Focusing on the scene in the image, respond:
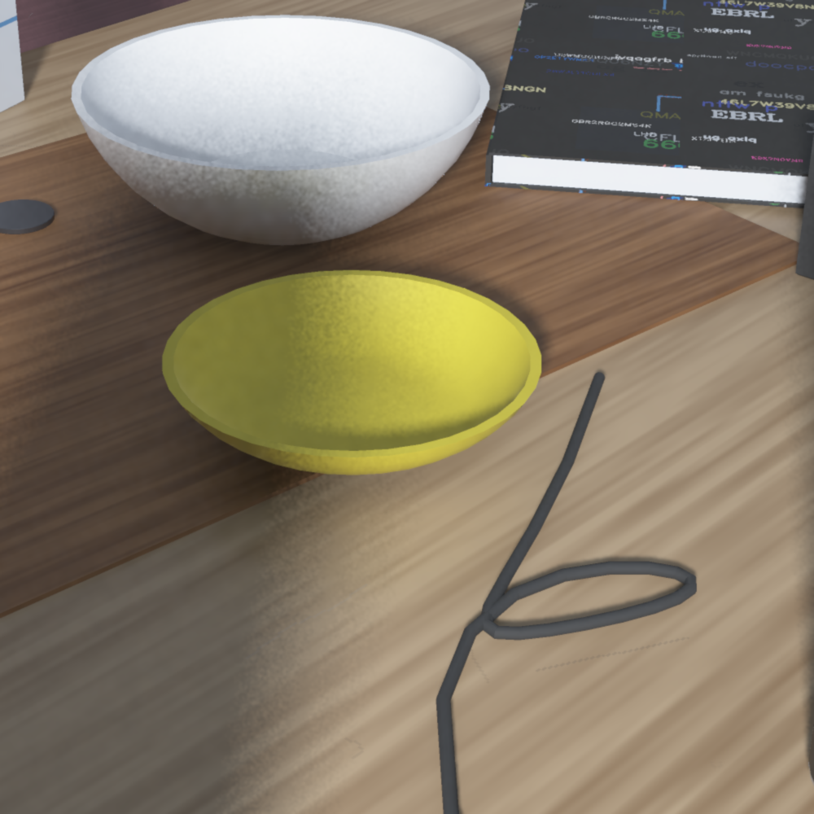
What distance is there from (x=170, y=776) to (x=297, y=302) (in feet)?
0.605

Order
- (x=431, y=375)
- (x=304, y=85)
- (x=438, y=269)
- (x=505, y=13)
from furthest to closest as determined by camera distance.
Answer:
(x=505, y=13) → (x=304, y=85) → (x=438, y=269) → (x=431, y=375)

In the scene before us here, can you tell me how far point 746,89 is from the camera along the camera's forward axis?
705mm

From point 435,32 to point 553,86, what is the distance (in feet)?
0.340

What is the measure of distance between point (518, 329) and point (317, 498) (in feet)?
0.256

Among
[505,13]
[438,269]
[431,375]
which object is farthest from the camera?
[505,13]

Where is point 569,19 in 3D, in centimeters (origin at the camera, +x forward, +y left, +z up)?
(76.7, -6.5, 15.5)

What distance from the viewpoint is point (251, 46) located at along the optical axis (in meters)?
0.676

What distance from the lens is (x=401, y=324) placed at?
55.1cm

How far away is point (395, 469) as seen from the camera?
0.482m

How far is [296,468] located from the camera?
0.484 meters

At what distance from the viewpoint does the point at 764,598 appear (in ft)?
1.508

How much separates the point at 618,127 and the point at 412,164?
119 mm

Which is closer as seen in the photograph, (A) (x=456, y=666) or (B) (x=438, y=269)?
(A) (x=456, y=666)

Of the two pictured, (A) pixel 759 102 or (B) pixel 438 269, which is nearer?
(B) pixel 438 269

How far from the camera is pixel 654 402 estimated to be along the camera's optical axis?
538 millimetres

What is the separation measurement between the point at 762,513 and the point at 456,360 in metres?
0.099

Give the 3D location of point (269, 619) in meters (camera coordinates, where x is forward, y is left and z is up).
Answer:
(0.450, 0.032, -0.050)

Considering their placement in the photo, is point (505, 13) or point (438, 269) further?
point (505, 13)

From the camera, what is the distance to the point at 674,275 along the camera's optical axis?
0.602 meters

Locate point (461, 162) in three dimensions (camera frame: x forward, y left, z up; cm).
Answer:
(67.5, -1.9, 8.6)

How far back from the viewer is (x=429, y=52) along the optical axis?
2.157ft

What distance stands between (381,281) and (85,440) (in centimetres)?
10.0
